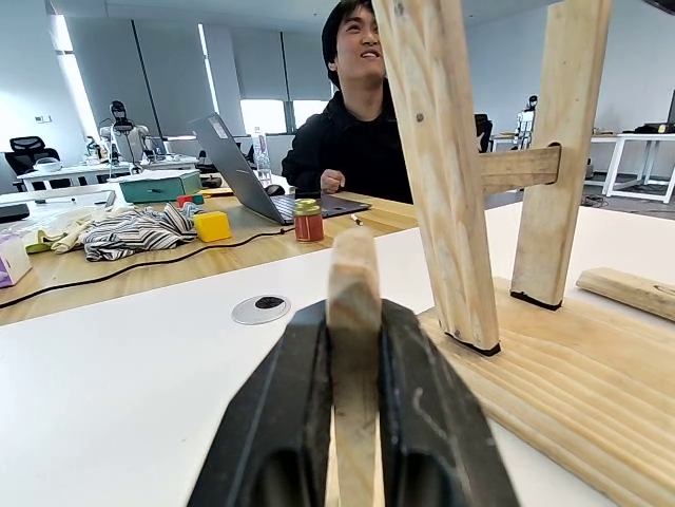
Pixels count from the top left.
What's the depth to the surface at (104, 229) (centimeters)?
48.1 cm
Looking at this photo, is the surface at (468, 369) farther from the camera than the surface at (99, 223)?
no
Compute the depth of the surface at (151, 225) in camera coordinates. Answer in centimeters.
49.6 cm
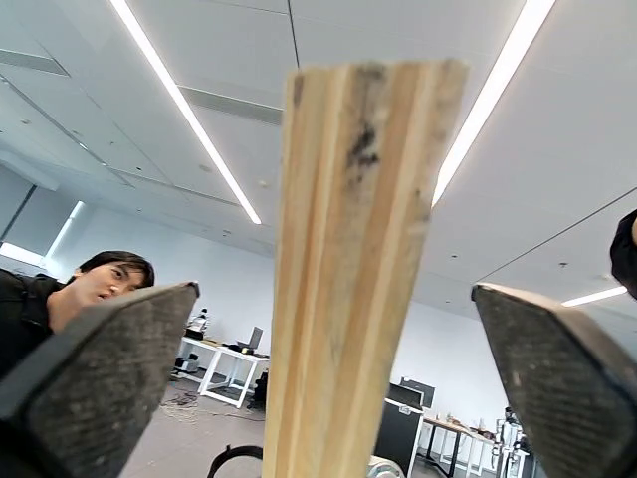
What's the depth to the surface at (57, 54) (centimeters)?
207.0 cm
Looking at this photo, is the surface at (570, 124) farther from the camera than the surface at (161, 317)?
yes
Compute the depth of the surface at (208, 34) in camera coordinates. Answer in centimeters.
160.6 cm
